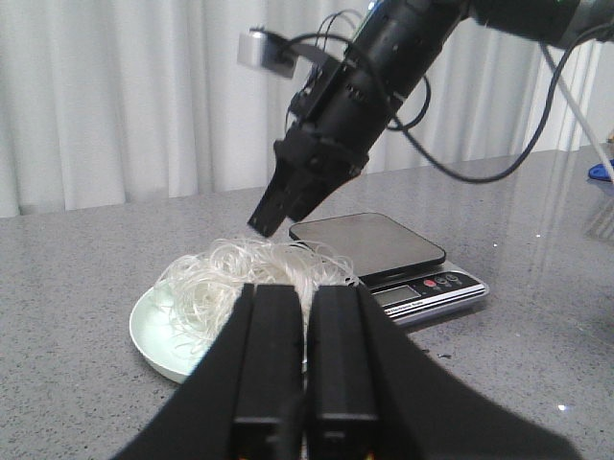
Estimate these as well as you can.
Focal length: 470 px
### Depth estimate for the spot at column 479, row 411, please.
I'd estimate 0.066 meters.

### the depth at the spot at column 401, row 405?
0.067 meters, roughly.

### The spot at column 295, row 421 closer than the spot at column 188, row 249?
Yes.

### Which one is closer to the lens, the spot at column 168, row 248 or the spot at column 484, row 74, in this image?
The spot at column 168, row 248 sits closer.

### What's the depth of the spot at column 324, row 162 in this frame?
It's about 0.343 meters away.

